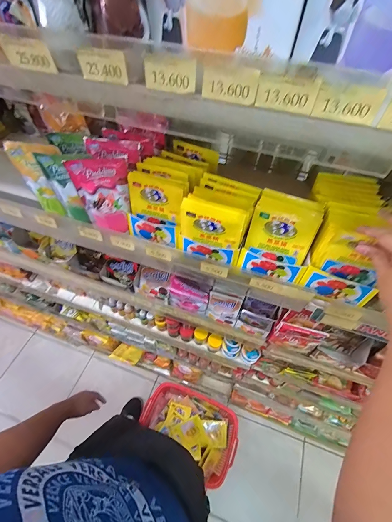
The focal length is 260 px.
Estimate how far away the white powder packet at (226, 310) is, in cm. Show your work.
Opposite edges: (207, 304), (239, 312)
Actual size ≈ 8.1 cm
Apparent size = sqrt((239 - 207)^2 + (312 - 304)^2) = 33 px
Depth = focal length * actual size / apparent size = 260 * 8.1 / 33 = 63.8 cm
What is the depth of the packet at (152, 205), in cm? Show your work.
Opposite edges: (156, 176), (157, 243)
Actual size ≈ 12.1 cm
Apparent size = sqrt((157 - 156)^2 + (243 - 176)^2) = 67 px
Depth = focal length * actual size / apparent size = 260 * 12.1 / 67 = 47.0 cm
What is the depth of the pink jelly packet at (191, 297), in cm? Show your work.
Opposite edges: (168, 289), (208, 301)
Actual size ≈ 10.6 cm
Apparent size = sqrt((208 - 168)^2 + (301 - 289)^2) = 42 px
Depth = focal length * actual size / apparent size = 260 * 10.6 / 42 = 65.6 cm
